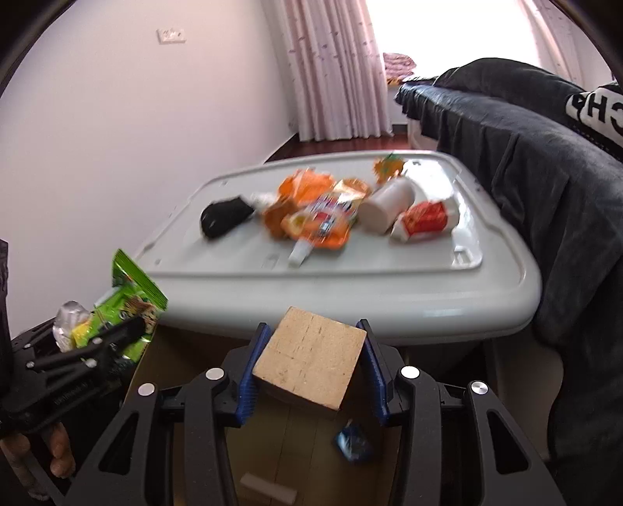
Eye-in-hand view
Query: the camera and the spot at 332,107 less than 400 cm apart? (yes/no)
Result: Yes
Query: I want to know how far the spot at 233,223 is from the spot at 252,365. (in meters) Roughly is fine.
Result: 0.32
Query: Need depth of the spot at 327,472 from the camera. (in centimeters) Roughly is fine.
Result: 34
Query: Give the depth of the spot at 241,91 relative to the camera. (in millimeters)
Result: 1060
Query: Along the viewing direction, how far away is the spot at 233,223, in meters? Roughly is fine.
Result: 0.36
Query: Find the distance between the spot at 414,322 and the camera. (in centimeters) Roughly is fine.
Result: 19
